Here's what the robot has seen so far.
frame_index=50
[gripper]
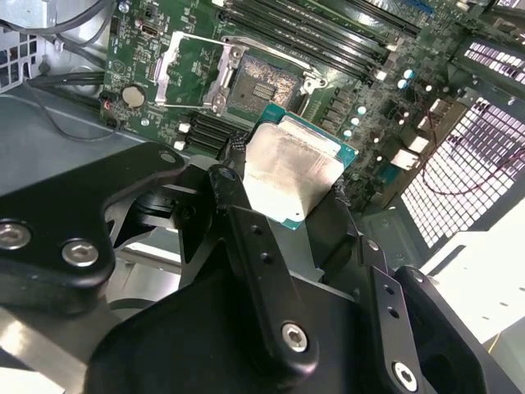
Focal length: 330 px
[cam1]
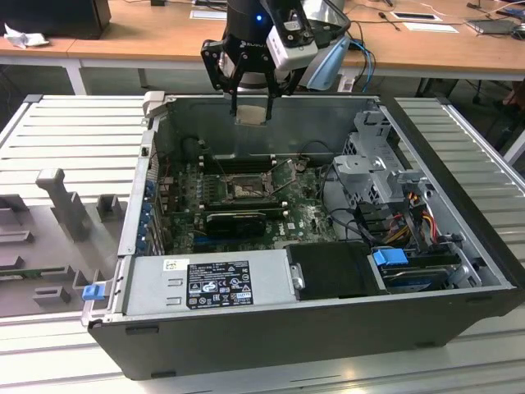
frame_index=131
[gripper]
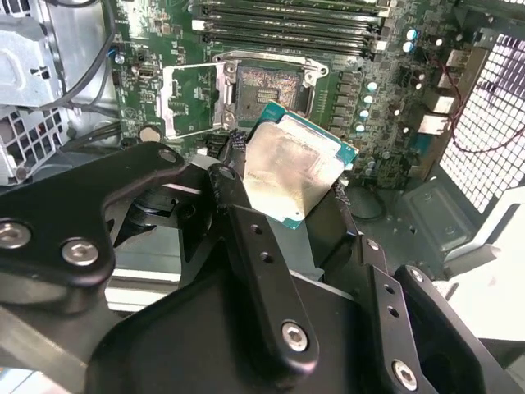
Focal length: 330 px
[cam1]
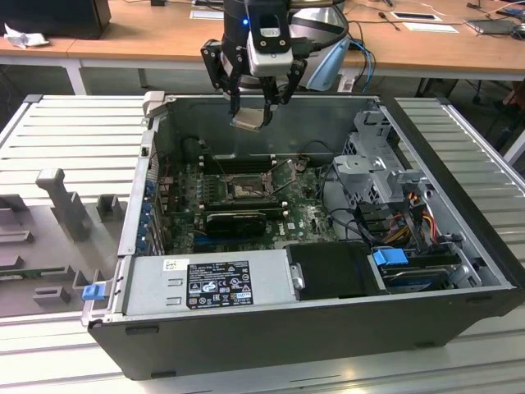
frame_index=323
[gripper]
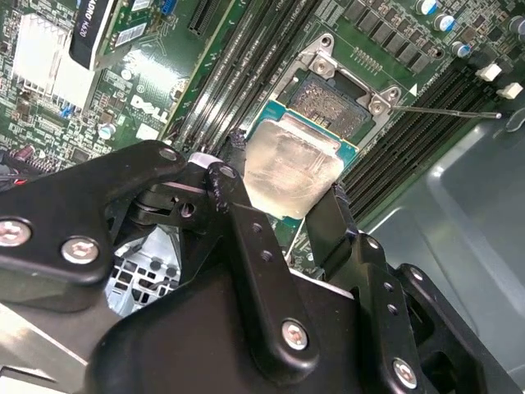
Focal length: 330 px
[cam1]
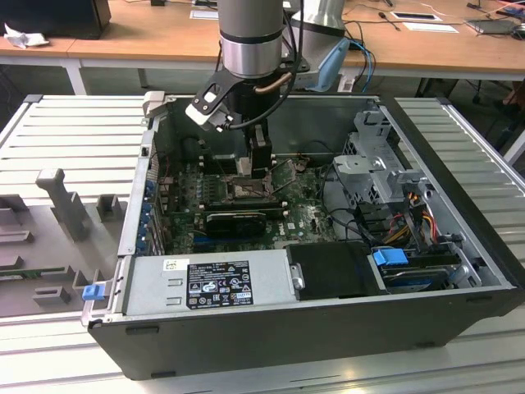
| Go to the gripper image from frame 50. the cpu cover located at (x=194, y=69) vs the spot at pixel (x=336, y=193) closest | the spot at pixel (x=336, y=193) |
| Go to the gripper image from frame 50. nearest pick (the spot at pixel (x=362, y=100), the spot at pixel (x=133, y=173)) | the spot at pixel (x=133, y=173) |
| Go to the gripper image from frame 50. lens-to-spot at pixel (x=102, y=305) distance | 2.4in |
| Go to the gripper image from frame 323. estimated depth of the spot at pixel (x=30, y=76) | 7.8in |
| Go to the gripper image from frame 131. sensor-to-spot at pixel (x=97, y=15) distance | 11.0in |
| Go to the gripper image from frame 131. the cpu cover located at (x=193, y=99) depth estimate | 12.1in |
